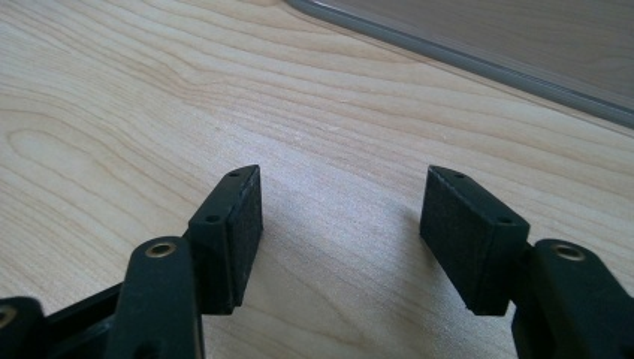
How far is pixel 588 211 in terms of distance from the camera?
4.35 inches

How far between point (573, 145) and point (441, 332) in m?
0.09

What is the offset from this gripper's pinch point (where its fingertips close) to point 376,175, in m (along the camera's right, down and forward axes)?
(0.013, -0.008, 0.005)

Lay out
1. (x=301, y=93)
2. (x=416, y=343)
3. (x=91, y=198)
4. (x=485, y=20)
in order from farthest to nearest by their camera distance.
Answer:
(x=485, y=20) → (x=301, y=93) → (x=91, y=198) → (x=416, y=343)

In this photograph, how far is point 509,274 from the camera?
68mm

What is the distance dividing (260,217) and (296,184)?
0.061 feet

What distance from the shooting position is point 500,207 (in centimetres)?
7.1

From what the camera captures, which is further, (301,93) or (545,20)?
(545,20)

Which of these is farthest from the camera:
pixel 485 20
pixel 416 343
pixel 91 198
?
pixel 485 20

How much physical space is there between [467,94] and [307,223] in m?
0.09

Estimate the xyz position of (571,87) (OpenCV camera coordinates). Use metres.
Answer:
(0.108, -0.039, 0.137)

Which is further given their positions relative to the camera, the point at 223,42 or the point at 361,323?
the point at 223,42

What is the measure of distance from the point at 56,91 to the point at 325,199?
0.13 metres

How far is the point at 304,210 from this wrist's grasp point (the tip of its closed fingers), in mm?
14

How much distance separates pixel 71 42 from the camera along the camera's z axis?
6.07 inches

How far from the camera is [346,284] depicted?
0.324 ft

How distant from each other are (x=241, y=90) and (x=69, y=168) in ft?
0.23

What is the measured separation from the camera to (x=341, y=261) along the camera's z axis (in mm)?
102

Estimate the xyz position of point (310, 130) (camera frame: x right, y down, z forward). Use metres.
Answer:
(-0.002, -0.019, 0.128)

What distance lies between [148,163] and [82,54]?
0.249 feet

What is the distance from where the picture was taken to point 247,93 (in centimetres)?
13.7

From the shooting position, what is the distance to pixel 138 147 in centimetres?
12.4

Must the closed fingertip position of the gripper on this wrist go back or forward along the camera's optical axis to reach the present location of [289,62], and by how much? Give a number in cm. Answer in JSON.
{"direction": "forward", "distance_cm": 3.5}

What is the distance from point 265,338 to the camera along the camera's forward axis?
0.09m

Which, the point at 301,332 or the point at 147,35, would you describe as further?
the point at 147,35

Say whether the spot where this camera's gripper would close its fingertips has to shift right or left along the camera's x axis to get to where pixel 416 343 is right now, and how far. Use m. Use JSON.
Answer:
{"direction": "right", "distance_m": 0.019}

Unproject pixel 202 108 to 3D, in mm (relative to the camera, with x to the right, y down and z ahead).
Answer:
(-47, -29, 133)
